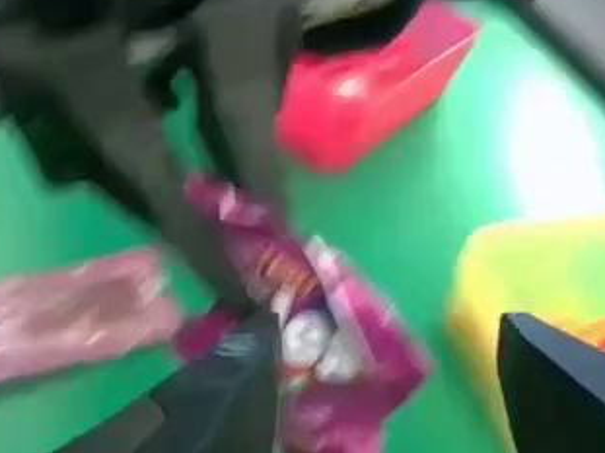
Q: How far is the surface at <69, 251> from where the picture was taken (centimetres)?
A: It's roughly 36.6 cm from the lens.
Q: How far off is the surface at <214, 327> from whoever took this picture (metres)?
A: The surface at <214, 327> sits about 0.161 m away.
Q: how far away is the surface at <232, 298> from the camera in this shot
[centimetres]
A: Depth: 14.8 cm.
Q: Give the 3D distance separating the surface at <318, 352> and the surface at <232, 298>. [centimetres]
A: Estimated: 2.4 cm.
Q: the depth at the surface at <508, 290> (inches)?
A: It's about 15.4 in away.
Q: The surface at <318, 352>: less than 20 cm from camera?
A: yep
